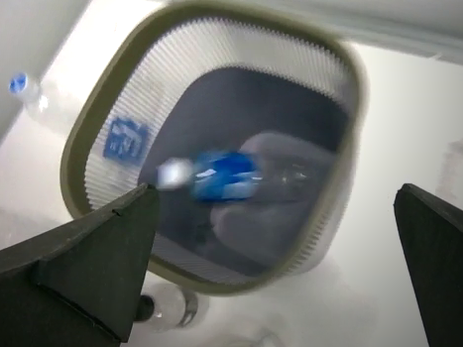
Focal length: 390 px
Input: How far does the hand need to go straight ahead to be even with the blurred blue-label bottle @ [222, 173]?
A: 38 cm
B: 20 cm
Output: B: 20 cm
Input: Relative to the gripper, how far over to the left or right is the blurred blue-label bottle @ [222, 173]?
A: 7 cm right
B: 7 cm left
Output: B: 7 cm left
